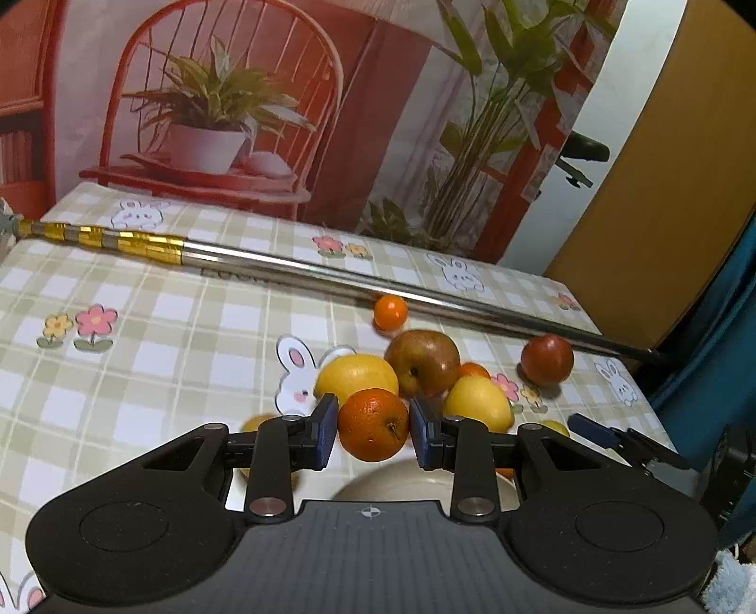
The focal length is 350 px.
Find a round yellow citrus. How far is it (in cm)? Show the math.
Location: (350, 374)
Opposite edges: (314, 387), (393, 370)
Size in the image = sqrt((393 - 314)^2 + (387 - 370)^2) = 81 px
Actual size ≈ 5.9 cm
Distance = focal length * actual size / size in the image = 350 * 5.9 / 81 = 25.5 cm
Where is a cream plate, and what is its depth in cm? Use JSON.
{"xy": [402, 480], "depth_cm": 23.0}
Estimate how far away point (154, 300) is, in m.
0.28
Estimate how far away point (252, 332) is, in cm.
30.2
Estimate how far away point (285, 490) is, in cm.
6.7
